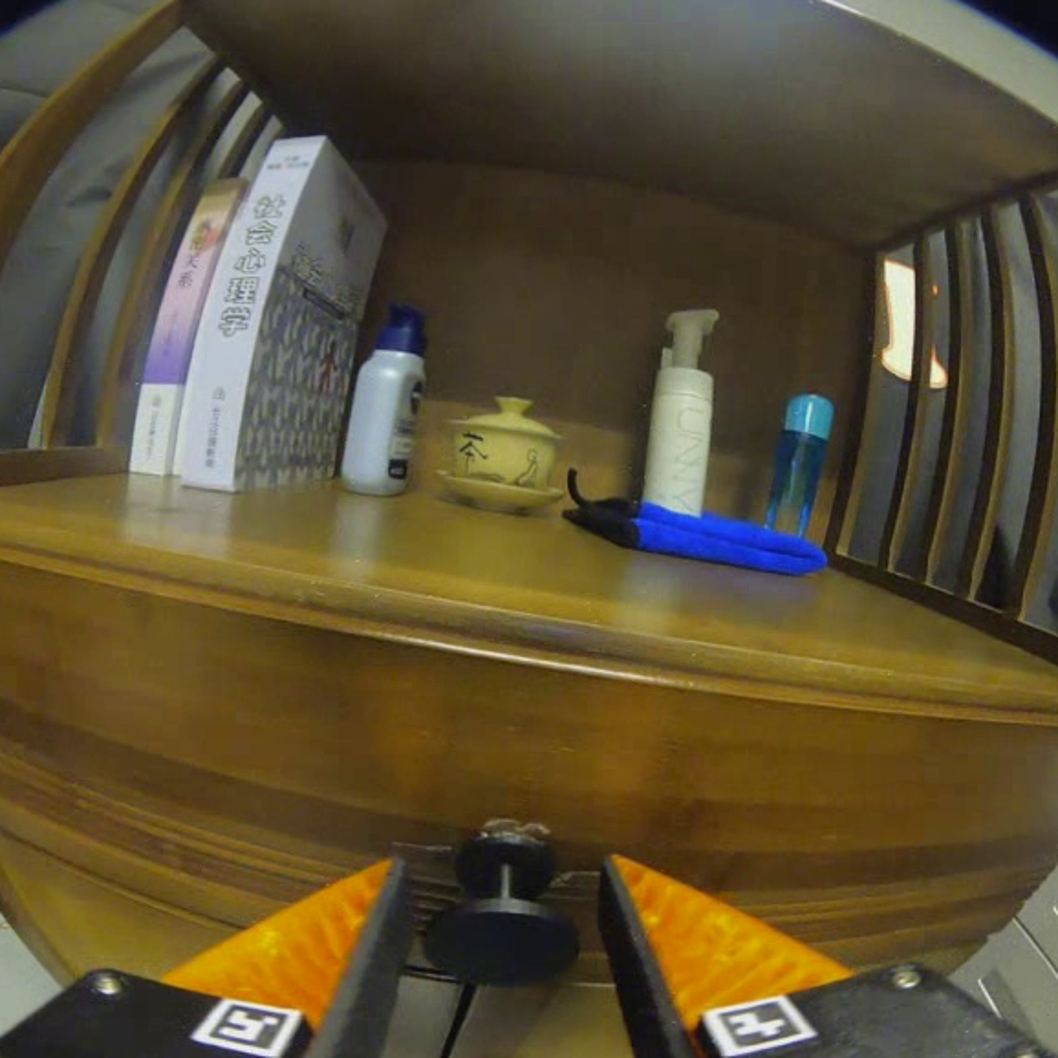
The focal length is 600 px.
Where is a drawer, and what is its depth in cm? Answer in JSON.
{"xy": [485, 758], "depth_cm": 15.5}
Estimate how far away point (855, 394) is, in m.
0.434
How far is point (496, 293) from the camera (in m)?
0.427
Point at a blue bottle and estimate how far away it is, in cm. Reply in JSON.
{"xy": [800, 462], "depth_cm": 37.2}
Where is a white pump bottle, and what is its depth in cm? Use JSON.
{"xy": [680, 420], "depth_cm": 37.6}
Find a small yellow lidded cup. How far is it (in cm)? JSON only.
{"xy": [504, 447], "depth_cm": 34.9}
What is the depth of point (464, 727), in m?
0.153
